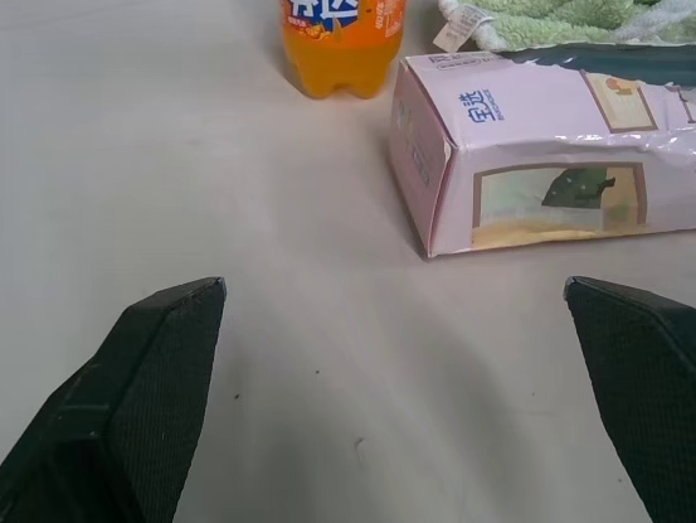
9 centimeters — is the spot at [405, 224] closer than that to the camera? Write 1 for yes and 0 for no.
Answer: 0
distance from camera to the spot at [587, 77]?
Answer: It's about 15.6 centimeters away.
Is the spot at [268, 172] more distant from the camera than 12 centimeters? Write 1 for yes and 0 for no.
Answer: 1
